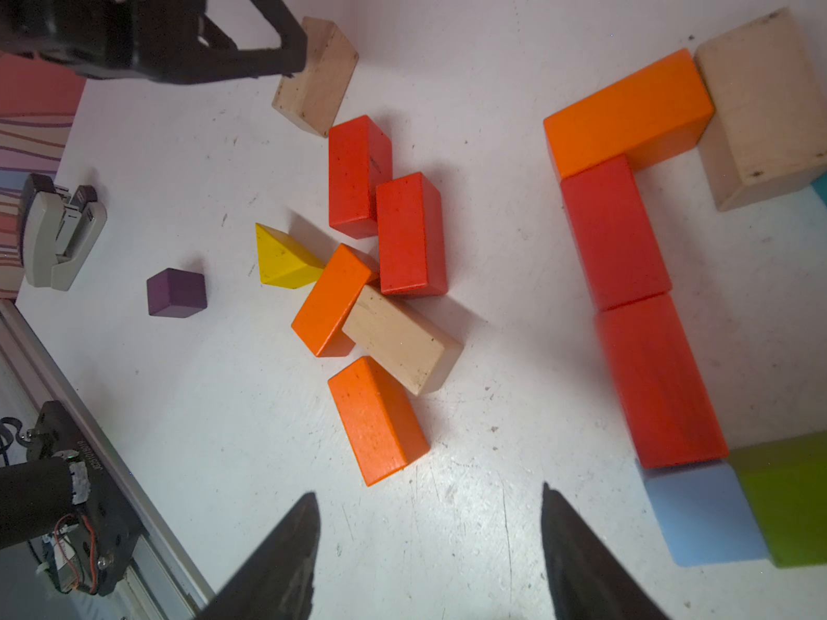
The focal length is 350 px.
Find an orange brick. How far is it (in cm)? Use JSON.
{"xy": [332, 299], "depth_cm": 20.8}
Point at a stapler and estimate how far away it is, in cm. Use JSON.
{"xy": [61, 229], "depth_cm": 35.9}
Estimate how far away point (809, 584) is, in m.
0.138
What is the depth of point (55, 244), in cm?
36.1
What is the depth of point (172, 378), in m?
0.303
